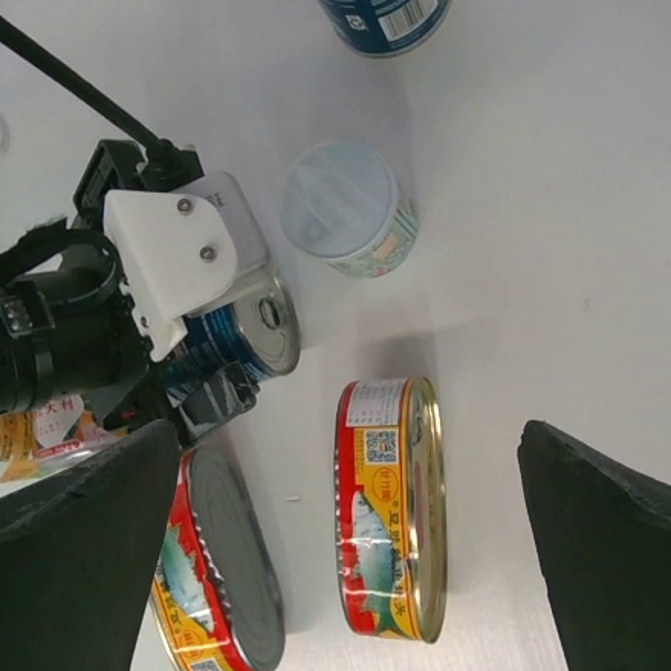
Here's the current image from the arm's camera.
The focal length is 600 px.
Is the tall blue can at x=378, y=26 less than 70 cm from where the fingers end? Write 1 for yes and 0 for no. 1
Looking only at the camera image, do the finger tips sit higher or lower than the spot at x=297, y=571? higher
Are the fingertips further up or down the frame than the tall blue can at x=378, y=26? down
